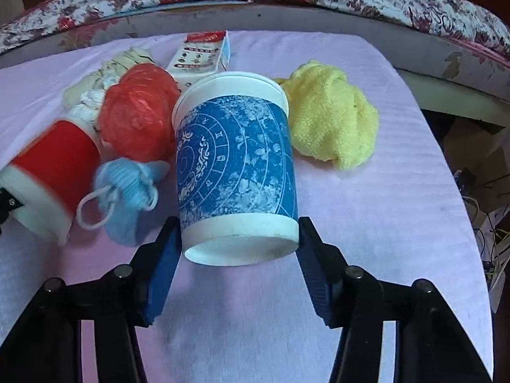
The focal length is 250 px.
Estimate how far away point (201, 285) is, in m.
0.13
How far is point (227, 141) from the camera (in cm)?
10.8
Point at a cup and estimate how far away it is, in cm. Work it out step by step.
Location: (233, 145)
Edges: (176, 173), (292, 163)
Span in the image = sqrt((292 - 176)^2 + (173 - 163)^2) = 116 px
Actual span: about 5.4 cm
Distance from the camera = focal length * actual span / span in the image = 250 * 5.4 / 116 = 11.6 cm
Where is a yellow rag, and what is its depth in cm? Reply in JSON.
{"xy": [333, 123], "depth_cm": 15.0}
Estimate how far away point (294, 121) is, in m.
0.17
